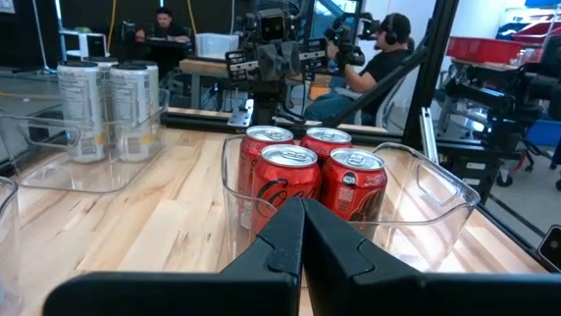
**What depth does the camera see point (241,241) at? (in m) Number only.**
0.32

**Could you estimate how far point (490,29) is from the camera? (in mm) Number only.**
3184

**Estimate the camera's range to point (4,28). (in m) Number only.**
3.30

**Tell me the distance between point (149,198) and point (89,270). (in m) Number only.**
0.12

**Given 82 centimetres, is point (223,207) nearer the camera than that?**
Yep.

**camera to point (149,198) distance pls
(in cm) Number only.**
38

